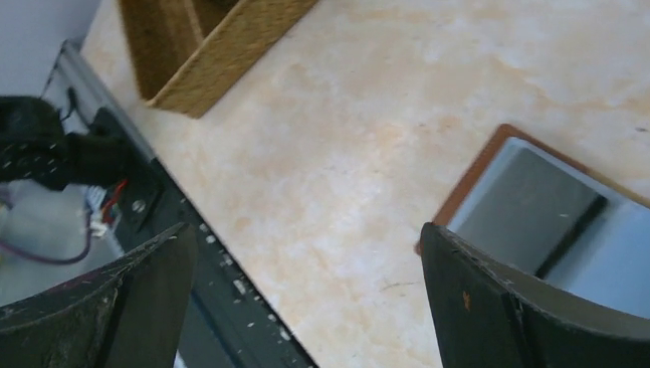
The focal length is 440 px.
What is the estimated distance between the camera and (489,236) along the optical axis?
266mm

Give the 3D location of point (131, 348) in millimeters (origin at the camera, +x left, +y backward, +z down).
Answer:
(43, -95, 36)

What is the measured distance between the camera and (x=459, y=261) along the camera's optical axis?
0.111 meters

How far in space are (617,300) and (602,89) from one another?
0.118m

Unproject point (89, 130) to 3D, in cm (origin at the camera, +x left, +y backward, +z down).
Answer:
(32.1, -58.4, -7.3)

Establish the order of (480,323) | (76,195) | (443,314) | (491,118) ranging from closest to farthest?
1. (480,323)
2. (443,314)
3. (491,118)
4. (76,195)

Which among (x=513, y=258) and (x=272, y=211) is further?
(x=272, y=211)

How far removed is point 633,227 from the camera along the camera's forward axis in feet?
0.718

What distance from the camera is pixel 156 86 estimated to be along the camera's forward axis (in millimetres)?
453

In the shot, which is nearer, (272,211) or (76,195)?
(272,211)

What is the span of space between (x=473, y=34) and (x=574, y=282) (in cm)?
17.1

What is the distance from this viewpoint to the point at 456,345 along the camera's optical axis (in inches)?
4.45

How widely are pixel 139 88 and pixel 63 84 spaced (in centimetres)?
34.8

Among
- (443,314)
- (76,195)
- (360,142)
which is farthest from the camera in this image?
(76,195)

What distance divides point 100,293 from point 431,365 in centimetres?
25.7

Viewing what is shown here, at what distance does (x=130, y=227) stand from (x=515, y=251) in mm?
426

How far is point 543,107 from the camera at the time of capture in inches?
10.51

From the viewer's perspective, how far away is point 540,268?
0.815 feet

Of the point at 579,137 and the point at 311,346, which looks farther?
the point at 311,346

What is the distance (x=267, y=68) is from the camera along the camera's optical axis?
0.415 metres

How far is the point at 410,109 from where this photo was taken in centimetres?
32.1

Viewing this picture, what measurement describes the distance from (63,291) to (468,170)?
0.248 metres

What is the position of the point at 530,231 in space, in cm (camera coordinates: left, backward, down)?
(-11.9, -25.3, 2.8)
